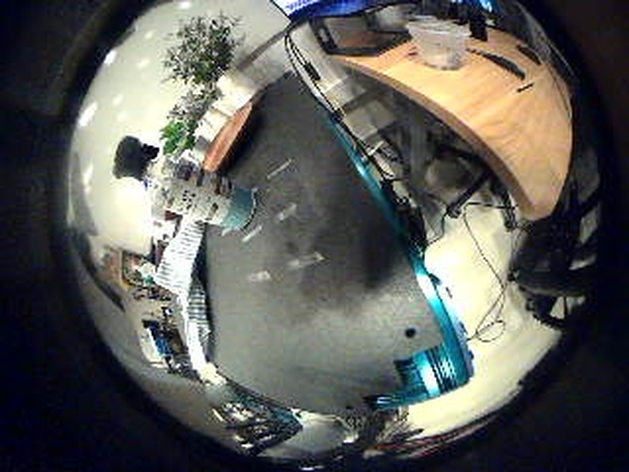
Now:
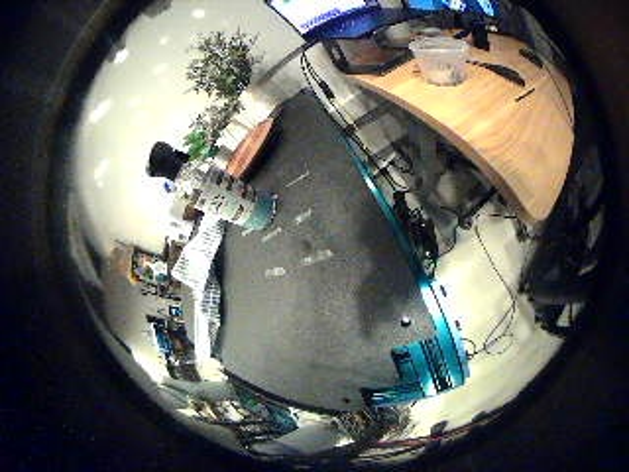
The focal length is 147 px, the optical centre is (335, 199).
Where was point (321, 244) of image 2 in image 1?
[308, 245]
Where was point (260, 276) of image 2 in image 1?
[244, 280]
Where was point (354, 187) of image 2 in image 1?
[343, 178]
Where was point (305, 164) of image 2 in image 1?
[288, 153]
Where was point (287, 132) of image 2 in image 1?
[269, 119]
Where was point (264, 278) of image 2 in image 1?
[248, 282]
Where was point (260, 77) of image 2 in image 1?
[241, 61]
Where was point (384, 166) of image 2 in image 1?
[371, 153]
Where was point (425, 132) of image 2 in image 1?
[417, 119]
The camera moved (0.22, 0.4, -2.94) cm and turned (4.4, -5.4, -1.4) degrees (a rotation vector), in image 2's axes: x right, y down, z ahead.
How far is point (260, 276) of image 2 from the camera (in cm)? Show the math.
Same point in image 1: (244, 280)
Lens distortion: too large to triangulate
Depth by eye ≈ 20.7 cm
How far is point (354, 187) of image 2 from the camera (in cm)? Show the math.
Same point in image 1: (343, 178)
Lens distortion: small
With the camera's turn undone = (343, 178) rotated by (-4.4, 5.4, 1.4) degrees = (357, 190)
Disparity in x = 357 - 354 = 3 px, too small to triangulate
Depth by eye ≈ 18.7 cm
